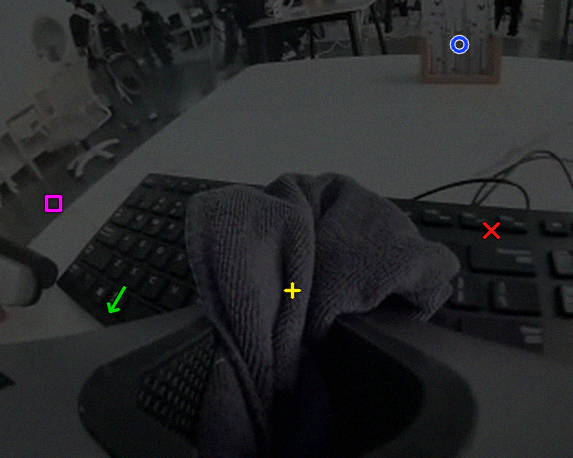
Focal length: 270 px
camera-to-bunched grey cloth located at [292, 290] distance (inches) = 3.1
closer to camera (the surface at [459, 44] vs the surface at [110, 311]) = surface at [110, 311]
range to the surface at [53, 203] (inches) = 70.9
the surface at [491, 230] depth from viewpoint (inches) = 4.9
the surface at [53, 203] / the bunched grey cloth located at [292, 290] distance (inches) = 99.6
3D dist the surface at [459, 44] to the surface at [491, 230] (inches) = 10.7
